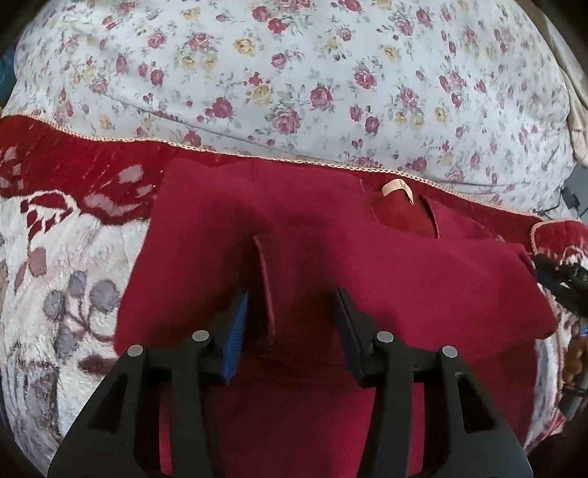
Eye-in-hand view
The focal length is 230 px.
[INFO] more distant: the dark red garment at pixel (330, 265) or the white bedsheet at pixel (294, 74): the white bedsheet
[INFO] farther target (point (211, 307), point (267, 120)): point (267, 120)
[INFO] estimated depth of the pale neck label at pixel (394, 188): 0.214 m
